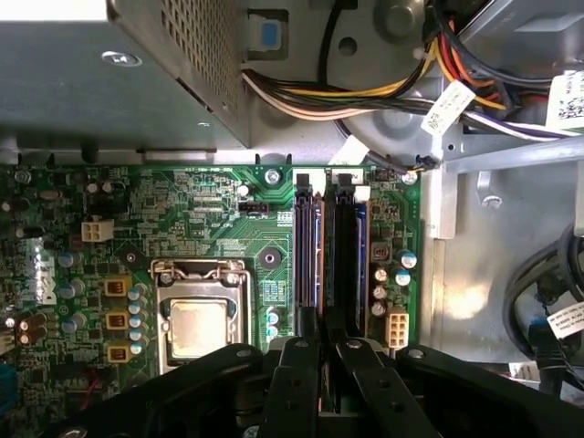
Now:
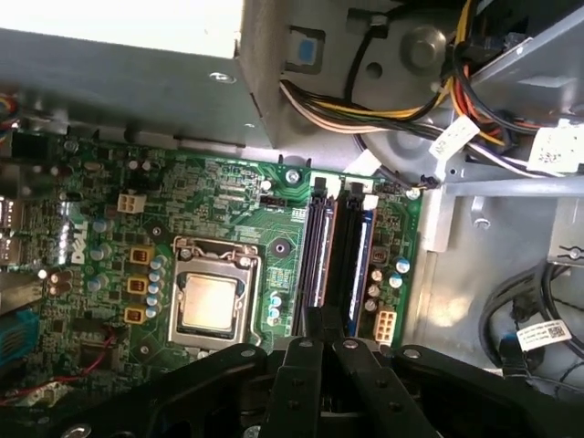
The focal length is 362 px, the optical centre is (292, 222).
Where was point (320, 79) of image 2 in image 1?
[289, 64]
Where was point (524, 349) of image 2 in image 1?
[558, 336]
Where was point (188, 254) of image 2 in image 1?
[168, 278]
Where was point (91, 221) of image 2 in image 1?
[57, 256]
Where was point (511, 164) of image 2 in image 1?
[516, 130]
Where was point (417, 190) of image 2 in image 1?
[413, 173]
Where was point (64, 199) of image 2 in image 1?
[22, 236]
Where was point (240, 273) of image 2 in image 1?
[229, 292]
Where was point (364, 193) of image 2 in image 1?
[354, 185]
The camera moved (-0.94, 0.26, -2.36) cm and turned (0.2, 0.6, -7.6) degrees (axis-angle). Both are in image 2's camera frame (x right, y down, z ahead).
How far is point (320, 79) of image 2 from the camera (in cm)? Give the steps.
Same point in image 1: (289, 64)
Lens distortion: small
With the camera's turn undone = (289, 64) rotated by (-0.2, -0.6, 7.6) degrees = (306, 66)
Parallax in x = 306 - 320 = -14 px
Pixels from centre = 306 - 292 = 14 px
Depth = (focal length * move right - pixels from centre * move ahead) / parallax = (362 * (-0.94) - 14 * (-2.36)) / (-14) = (-340.28 - (-33.04)) / (-14) = -307.24 / (-14) = 21.9 cm
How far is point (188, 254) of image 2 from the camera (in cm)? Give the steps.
Same point in image 1: (168, 278)
Lens distortion: small
With the camera's turn undone = (168, 278) rotated by (-0.2, -0.6, 7.6) degrees = (157, 262)
Parallax in x = 157 - 188 = -31 px
Pixels from centre = 157 - 292 = -135 px
Depth = (focal length * move right - pixels from centre * move ahead) / parallax = (362 * (-0.94) - (-135) * (-2.36)) / (-31) = (-340.28 - 318.6) / (-31) = -658.88 / (-31) = 21.3 cm
